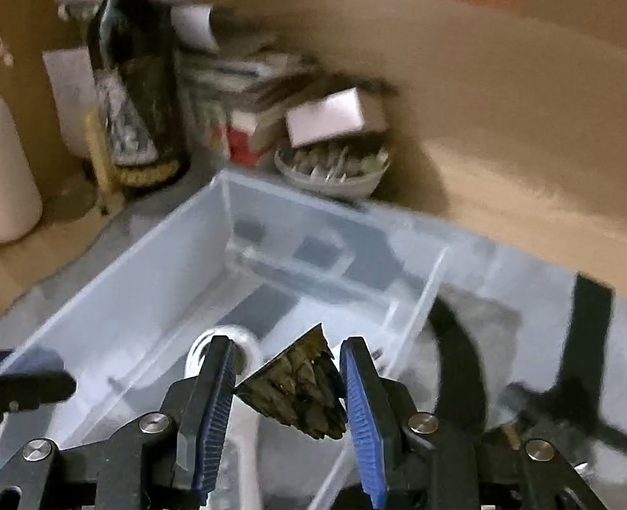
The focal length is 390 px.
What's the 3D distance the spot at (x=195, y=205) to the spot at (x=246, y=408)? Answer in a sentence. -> That's roughly 0.134 meters.
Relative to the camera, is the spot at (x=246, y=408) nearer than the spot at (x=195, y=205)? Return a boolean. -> True
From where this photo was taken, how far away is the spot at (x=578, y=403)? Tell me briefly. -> Roughly 0.212 meters from the viewpoint.
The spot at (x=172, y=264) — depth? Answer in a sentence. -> The depth is 0.248 meters.
